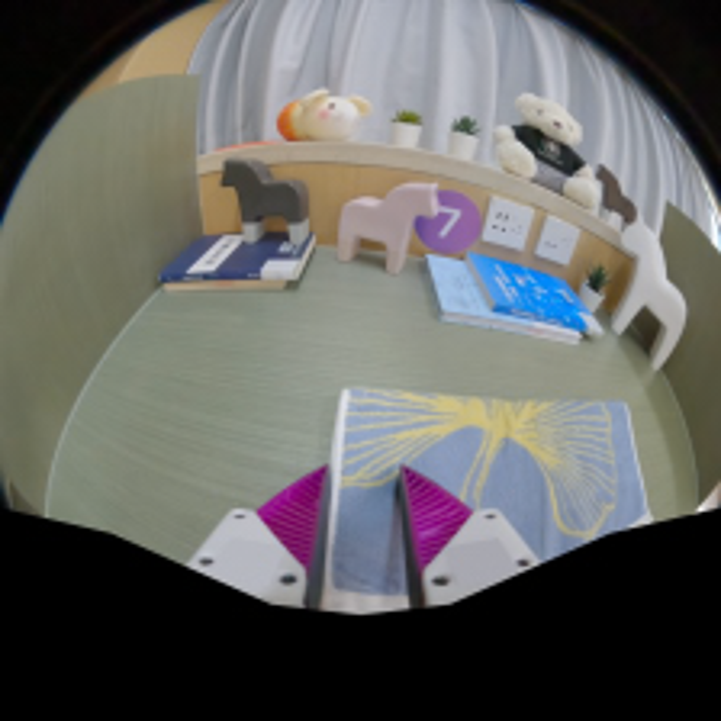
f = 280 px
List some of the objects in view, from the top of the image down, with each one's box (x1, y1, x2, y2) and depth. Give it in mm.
1. small potted plant: [393, 109, 422, 148]; 399 mm
2. small potted plant: [447, 116, 480, 161]; 378 mm
3. dark gray horse figurine: [222, 158, 309, 245]; 346 mm
4. white horse figurine: [338, 183, 438, 274]; 363 mm
5. purple round sign: [415, 190, 483, 254]; 425 mm
6. white wall socket: [483, 196, 534, 251]; 400 mm
7. white wall socket: [534, 216, 579, 264]; 395 mm
8. dark blue book: [158, 232, 315, 290]; 363 mm
9. bright blue book: [467, 251, 589, 332]; 377 mm
10. light blue book: [428, 254, 579, 344]; 355 mm
11. blue yellow patterned cloth: [332, 389, 647, 595]; 185 mm

